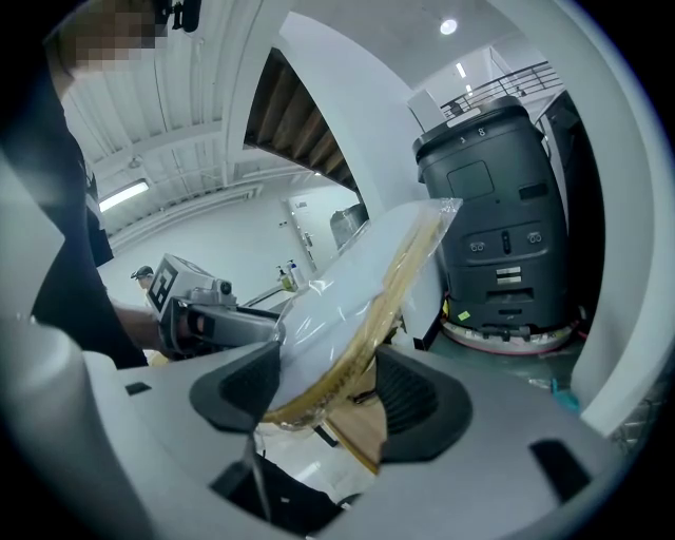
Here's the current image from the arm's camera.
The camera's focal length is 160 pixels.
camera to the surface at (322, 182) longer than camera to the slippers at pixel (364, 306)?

Yes.

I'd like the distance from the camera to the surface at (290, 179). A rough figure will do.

332 cm.

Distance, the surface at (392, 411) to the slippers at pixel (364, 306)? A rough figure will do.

6 cm.

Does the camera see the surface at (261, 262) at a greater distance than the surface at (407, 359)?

Yes.

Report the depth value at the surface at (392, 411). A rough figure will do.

7 cm.

